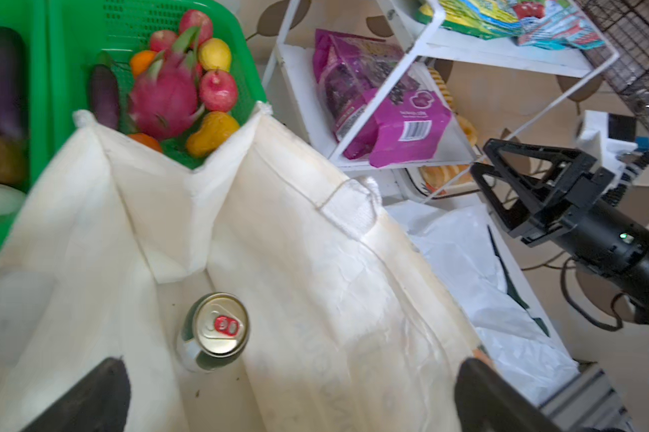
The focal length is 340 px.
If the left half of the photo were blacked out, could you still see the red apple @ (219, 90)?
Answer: no
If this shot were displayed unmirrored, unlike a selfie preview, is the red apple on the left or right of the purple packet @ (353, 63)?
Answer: left
